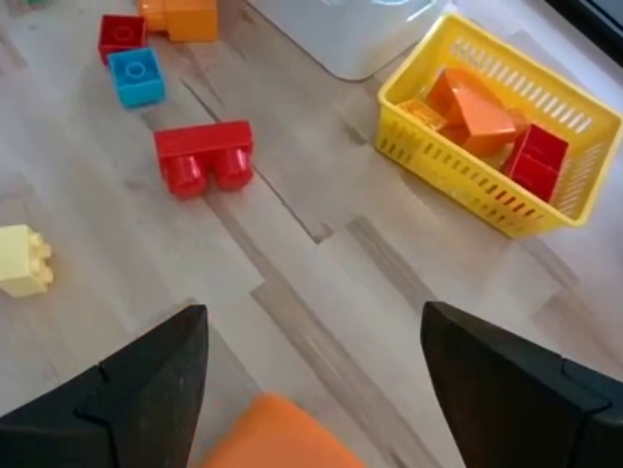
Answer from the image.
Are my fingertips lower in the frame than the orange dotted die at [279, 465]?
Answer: No
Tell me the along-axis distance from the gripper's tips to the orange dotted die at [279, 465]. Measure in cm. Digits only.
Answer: 4.7
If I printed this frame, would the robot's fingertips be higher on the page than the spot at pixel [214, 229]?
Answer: No
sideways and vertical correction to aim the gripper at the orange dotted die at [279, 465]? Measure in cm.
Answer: 1.2 left and 9.0 down
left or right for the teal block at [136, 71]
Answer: left
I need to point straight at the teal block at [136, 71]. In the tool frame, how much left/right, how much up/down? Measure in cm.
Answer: 11.5 left and 6.1 up
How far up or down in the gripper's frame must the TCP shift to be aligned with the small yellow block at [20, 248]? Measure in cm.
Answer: 3.2 down
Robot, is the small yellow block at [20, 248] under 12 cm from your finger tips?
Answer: No
